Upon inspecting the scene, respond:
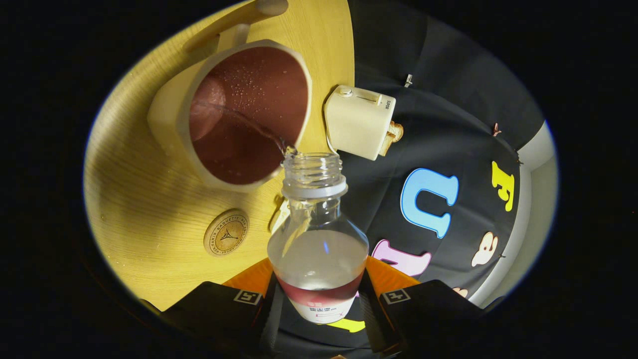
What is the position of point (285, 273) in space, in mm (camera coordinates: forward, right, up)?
(81, -22, -59)

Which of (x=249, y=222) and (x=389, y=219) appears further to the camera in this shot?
(x=389, y=219)

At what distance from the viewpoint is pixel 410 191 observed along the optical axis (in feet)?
2.04

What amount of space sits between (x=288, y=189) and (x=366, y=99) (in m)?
0.35

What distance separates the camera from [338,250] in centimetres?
8.2

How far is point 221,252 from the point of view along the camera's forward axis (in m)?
0.20

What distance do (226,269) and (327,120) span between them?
431 millimetres

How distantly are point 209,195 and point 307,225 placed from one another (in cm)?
14.5

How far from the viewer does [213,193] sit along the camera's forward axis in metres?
0.17

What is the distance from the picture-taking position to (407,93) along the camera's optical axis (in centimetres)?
75.1

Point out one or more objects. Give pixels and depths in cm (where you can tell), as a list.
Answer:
- bottle [317,240]: 8.3 cm
- wooden table [134,209]
- cup [239,114]

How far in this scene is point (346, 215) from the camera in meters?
0.62

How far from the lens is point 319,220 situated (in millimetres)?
87

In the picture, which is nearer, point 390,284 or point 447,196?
point 390,284

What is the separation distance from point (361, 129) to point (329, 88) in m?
0.16

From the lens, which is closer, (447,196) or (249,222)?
(249,222)

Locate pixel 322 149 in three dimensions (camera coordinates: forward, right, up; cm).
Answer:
(49.4, -0.2, 12.9)

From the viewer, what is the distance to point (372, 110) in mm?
304
